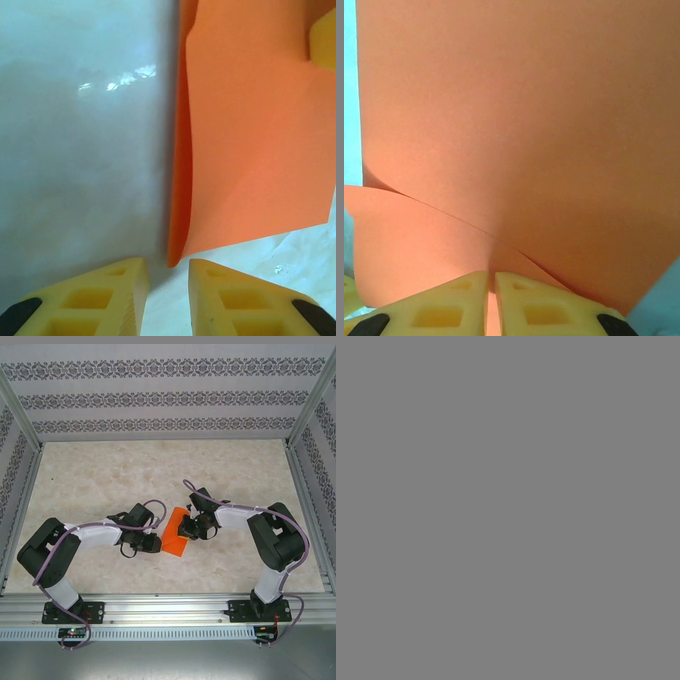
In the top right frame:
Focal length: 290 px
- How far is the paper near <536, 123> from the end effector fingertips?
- roughly 5.7 cm
